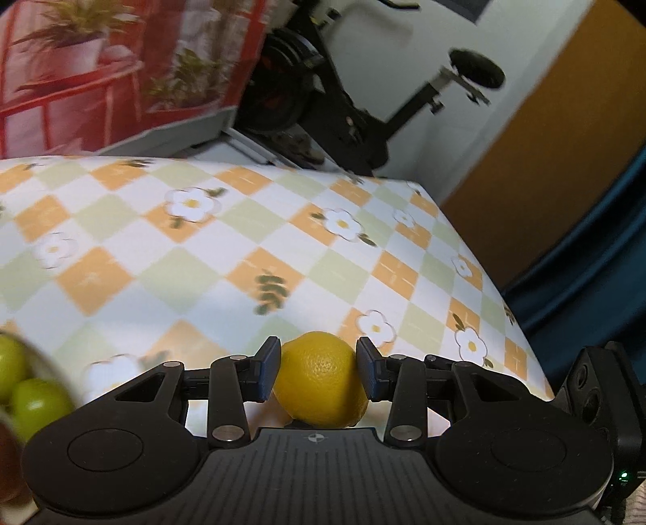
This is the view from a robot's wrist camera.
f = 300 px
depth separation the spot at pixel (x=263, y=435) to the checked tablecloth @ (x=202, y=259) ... 19.4 cm
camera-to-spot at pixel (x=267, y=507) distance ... 4.0 cm
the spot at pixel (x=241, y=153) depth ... 121.3 cm
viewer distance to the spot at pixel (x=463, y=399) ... 7.1 cm
